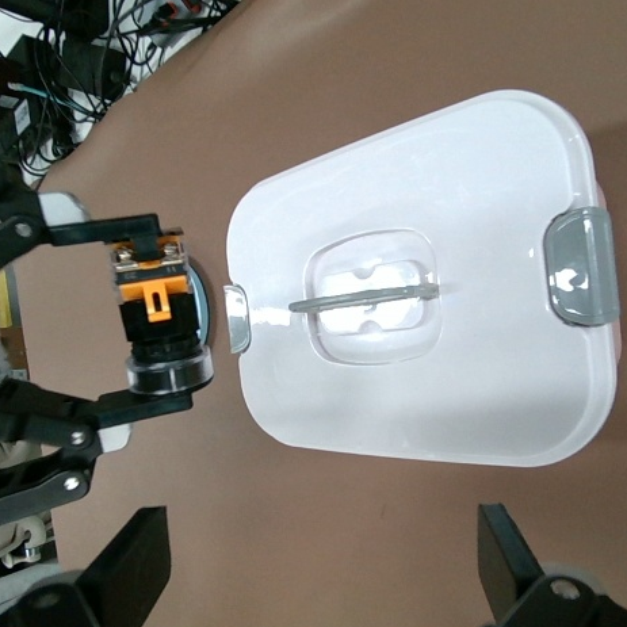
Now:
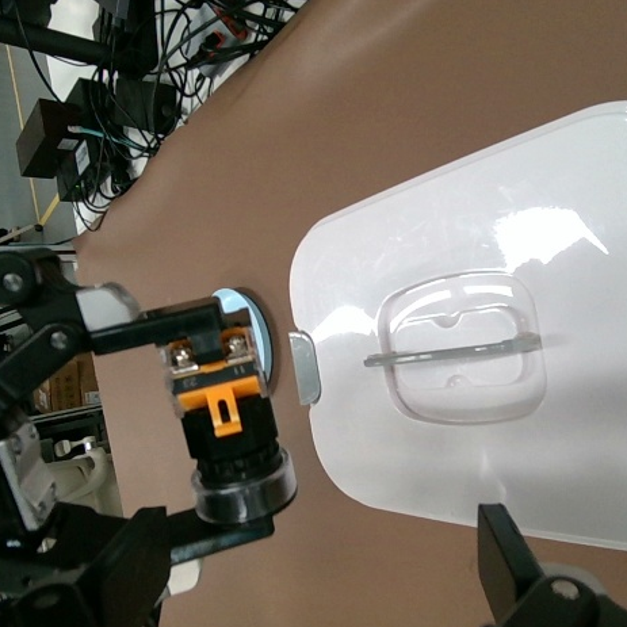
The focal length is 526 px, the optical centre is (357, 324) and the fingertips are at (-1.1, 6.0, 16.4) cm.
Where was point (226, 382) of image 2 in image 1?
[160, 278]
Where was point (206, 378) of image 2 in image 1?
[144, 273]
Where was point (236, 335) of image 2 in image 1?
[170, 242]
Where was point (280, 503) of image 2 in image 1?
[198, 382]
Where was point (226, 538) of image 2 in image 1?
[152, 406]
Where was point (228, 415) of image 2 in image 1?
[160, 305]
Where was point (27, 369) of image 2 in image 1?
out of view
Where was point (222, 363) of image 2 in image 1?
[158, 263]
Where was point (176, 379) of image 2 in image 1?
[119, 273]
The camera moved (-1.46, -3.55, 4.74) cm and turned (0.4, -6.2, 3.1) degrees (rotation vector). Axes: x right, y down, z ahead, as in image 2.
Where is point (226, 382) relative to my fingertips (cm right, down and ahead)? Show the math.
In image 1: (160, 278)
Lens distortion: small
With the camera's turn undone = (160, 278) rotated by (-0.4, 6.2, -3.1) degrees = (221, 292)
Disparity in y = 292 - 382 = -90 px
Pixels from centre = 292 - 324 = -32 px
Depth = (focal length × move down - pixels from centre × move ahead) / disparity = (526 × (-3.55) - (-32) × 4.74) / (-90) = (-1867.3 - (-151.68)) / (-90) = -1715.62 / (-90) = 19.1 cm
Right of the camera = (x - centre x) × depth / focal length = (226 - 357) × 19.1 / 526 = -4.8 cm
Down from the camera = (y - centre y) × depth / focal length = (382 - 324) × 19.1 / 526 = 2.1 cm
From the fingertips = (right, down, depth) - fingertips = (-4.8, 2.1, 19.1) - (-1.1, 6.0, 16.4) = (-3.7, -3.9, 2.7) cm
Is that point where the fingertips would close? no
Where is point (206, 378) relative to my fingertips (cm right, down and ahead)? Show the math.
In image 1: (144, 273)
Lens distortion: small
With the camera's turn undone = (144, 273) rotated by (-0.4, 6.2, -3.1) degrees = (206, 288)
Disparity in y = 288 - 378 = -90 px
Pixels from centre = 288 - 324 = -36 px
Depth = (focal length × move down - pixels from centre × move ahead) / disparity = (526 × (-3.55) - (-36) × 4.74) / (-90) = (-1867.3 - (-170.64)) / (-90) = -1696.66 / (-90) = 18.9 cm
Right of the camera = (x - centre x) × depth / focal length = (206 - 357) × 18.9 / 526 = -5.4 cm
Down from the camera = (y - centre y) × depth / focal length = (378 - 324) × 18.9 / 526 = 1.9 cm
From the fingertips = (right, down, depth) - fingertips = (-5.4, 1.9, 18.9) - (-1.1, 6.0, 16.4) = (-4.3, -4.1, 2.5) cm
Is that point where the fingertips would close? no
